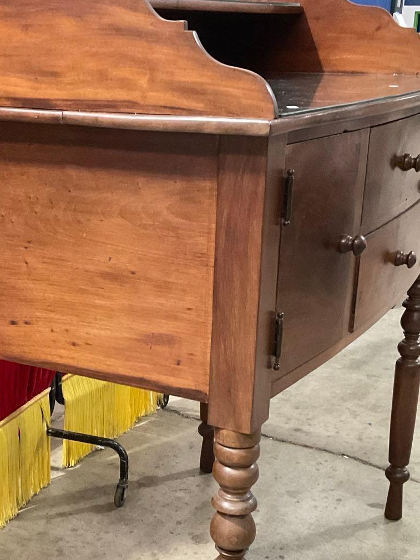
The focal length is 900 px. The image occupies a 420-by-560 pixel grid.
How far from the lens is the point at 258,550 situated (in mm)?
2067

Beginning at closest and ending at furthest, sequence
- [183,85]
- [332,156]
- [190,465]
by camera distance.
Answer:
1. [183,85]
2. [332,156]
3. [190,465]

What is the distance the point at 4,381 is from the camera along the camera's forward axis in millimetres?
2035

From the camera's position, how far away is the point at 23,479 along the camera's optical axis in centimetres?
216

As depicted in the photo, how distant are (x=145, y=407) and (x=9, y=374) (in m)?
0.76

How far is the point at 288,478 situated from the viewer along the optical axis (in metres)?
2.42

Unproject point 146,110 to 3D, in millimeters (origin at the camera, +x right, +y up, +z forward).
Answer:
(-75, 197, 1058)

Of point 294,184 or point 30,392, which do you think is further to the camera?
point 30,392

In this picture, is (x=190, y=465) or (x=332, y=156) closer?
(x=332, y=156)

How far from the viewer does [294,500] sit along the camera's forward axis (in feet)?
7.55

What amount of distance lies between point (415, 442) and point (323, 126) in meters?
1.74

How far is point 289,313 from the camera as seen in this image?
117cm

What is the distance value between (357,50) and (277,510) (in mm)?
1105

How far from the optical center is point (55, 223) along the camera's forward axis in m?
1.19

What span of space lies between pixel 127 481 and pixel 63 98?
1396 millimetres

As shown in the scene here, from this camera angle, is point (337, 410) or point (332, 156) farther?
point (337, 410)

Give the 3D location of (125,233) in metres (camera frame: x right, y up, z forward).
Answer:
(-0.11, 0.06, 1.14)

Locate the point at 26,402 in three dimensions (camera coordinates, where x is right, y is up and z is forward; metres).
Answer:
(-0.44, -0.30, 2.14)

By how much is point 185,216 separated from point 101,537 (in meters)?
1.20

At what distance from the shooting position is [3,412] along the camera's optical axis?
2.05 metres

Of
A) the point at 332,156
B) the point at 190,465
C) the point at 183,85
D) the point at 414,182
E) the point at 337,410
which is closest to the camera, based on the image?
the point at 183,85

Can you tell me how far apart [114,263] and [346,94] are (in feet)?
1.50

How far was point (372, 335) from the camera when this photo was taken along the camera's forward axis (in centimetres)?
370
